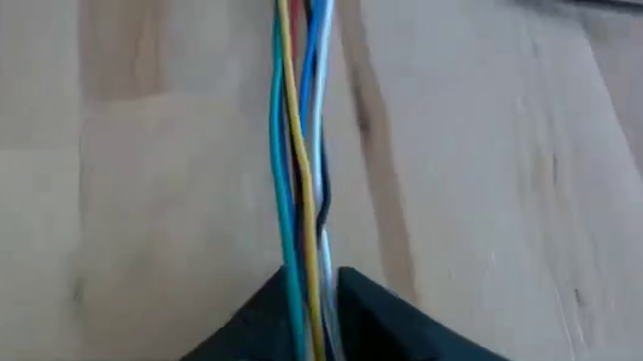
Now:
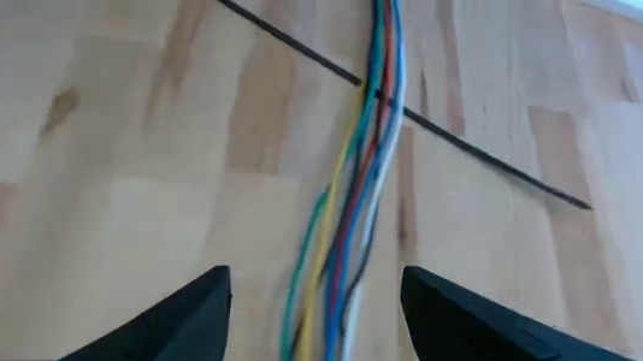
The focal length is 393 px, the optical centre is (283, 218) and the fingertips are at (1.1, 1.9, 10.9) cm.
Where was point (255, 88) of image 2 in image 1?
out of view
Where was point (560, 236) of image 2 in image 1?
[608, 62]
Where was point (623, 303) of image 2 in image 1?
out of view
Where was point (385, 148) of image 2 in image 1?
[321, 10]
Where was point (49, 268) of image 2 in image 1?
out of view
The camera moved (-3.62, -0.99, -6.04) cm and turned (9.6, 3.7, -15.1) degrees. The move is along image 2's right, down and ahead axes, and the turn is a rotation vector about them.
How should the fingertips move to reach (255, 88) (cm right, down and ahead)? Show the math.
In image 1: out of view, so can't triangulate
Depth by eye ≈ 21.7 cm
Right of the camera = (x - centre x) × depth / focal length = (255 - 283) × 21.7 / 393 = -1.5 cm
Down from the camera = (y - centre y) × depth / focal length = (88 - 218) × 21.7 / 393 = -7.2 cm
From the fingertips = (right, down, depth) - fingertips = (-1.5, -7.2, 21.7) - (1.1, 1.9, 10.9) = (-2.6, -9.1, 10.8) cm
Is that point where the fingertips would close? no
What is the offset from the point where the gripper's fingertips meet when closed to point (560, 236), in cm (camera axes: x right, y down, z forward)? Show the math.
In image 1: (608, 62)
Lens distortion: small
With the camera's turn undone = (608, 62) rotated by (-9.6, -3.7, 15.1) degrees = (577, 217)
Shift in y = 217 - 236 = -19 px
Pixels from centre = 217 - 218 = -1 px
Depth = (focal length × move down - pixels from centre × move ahead) / shift = (393 × (-0.99) - (-1) × (-6.04)) / (-19) = (-389.07 - 6.04) / (-19) = -395.11 / (-19) = 20.8 cm
Right of the camera ≈ 14.9 cm
Down from the camera ≈ 1.0 cm
From the fingertips = (right, down, depth) - fingertips = (14.9, 1.0, 20.8) - (1.1, 1.9, 10.9) = (13.8, -0.9, 9.9) cm
Is that point where the fingertips would close? no
